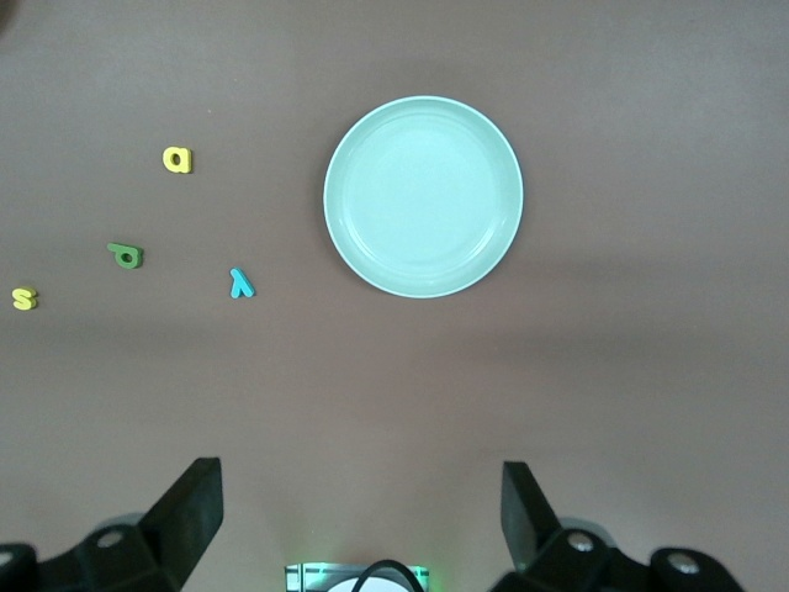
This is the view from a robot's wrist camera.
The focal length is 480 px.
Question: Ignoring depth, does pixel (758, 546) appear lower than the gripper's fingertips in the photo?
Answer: Yes.

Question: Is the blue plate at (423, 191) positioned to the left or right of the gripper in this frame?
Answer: The blue plate at (423, 191)? right.

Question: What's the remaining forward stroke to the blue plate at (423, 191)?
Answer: 346 millimeters along the approach axis.

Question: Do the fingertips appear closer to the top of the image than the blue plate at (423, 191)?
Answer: No.

